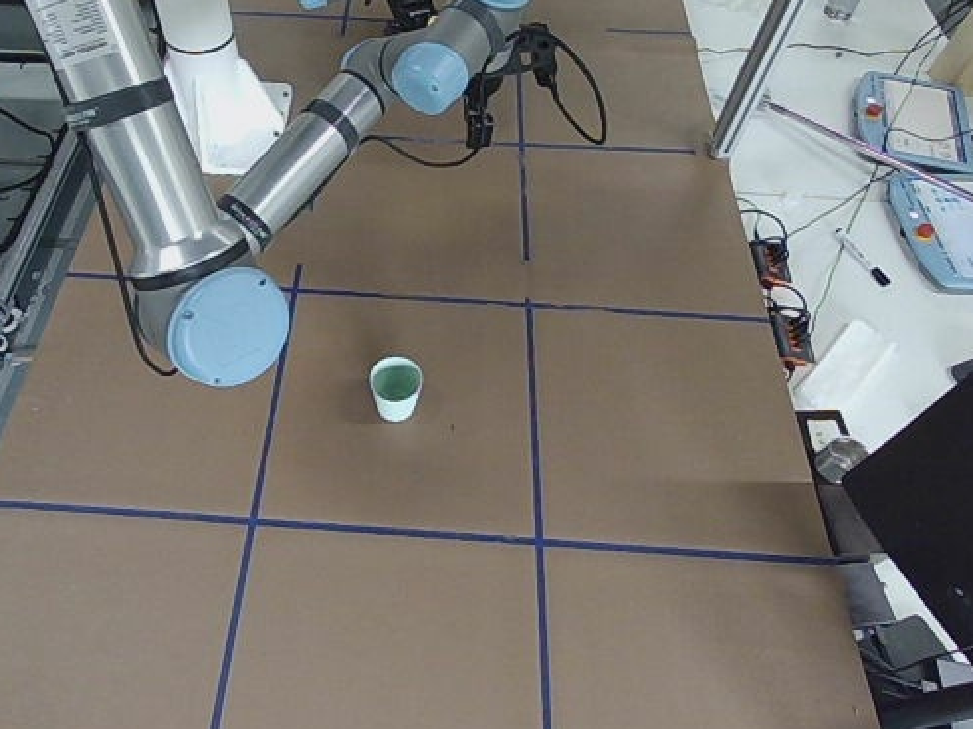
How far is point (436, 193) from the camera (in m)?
1.39
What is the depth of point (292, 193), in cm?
86.2
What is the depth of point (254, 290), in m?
0.68
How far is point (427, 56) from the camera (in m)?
0.80
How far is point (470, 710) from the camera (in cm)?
89.1
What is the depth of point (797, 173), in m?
1.57
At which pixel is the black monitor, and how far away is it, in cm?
(940, 504), 83.9 cm
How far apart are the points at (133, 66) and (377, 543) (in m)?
0.68
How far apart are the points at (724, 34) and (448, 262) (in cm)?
111.9
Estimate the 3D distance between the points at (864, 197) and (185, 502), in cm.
146.0
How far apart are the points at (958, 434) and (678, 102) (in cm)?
95.5
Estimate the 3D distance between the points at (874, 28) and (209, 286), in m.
1.99
